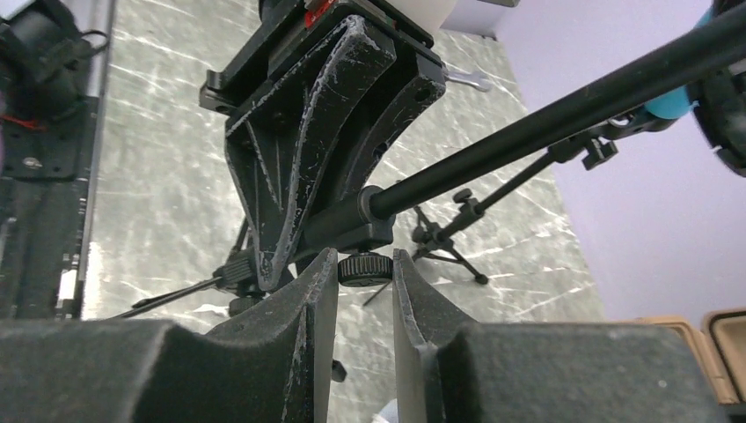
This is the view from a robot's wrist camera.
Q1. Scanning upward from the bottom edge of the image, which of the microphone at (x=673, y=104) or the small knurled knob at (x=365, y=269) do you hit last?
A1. the microphone

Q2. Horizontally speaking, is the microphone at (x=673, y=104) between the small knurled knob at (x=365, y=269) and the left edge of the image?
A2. no

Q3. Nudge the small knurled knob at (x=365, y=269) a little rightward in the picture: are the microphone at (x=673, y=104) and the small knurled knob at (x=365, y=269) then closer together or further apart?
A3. closer together

